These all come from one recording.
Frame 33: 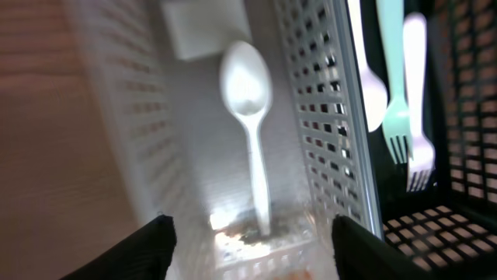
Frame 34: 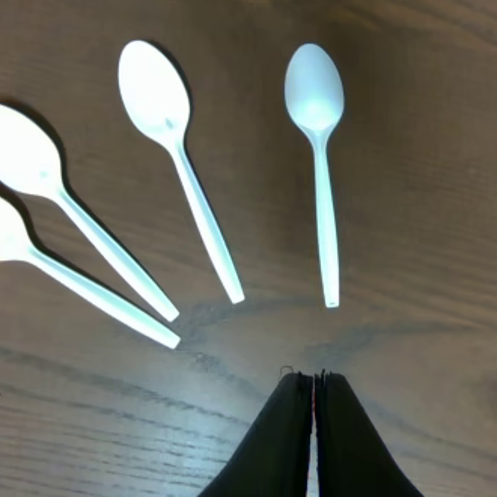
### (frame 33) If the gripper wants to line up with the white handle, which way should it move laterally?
right

